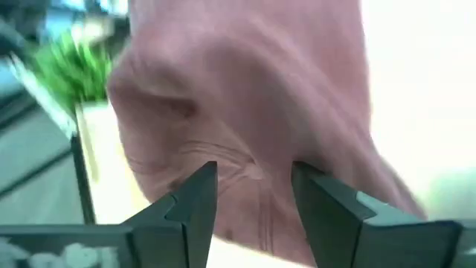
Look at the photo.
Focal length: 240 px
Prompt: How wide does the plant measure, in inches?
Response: Around 3.7 inches

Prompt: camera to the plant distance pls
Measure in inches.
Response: Around 12.9 inches

